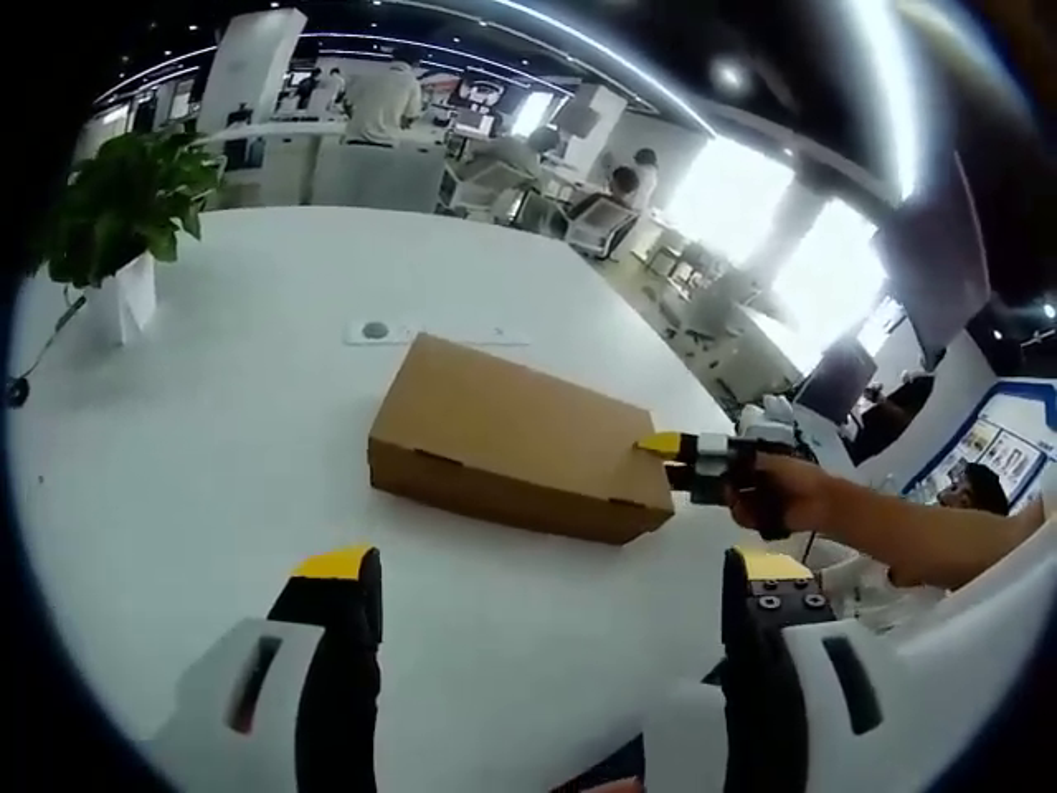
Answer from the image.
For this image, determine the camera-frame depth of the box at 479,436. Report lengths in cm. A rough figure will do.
Roughly 30 centimetres
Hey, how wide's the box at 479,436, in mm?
Roughly 167 millimetres
